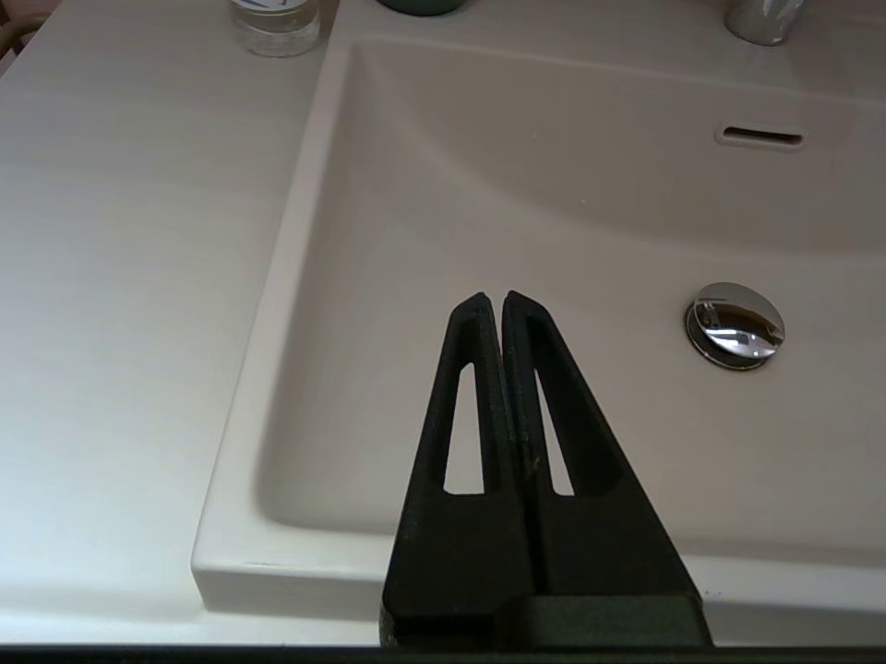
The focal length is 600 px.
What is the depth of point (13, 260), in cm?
31.9
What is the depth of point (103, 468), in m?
0.270
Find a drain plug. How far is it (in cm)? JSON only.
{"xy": [736, 326], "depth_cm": 39.7}
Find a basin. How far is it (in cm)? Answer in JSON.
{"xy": [591, 221], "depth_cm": 43.7}
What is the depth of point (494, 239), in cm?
41.4
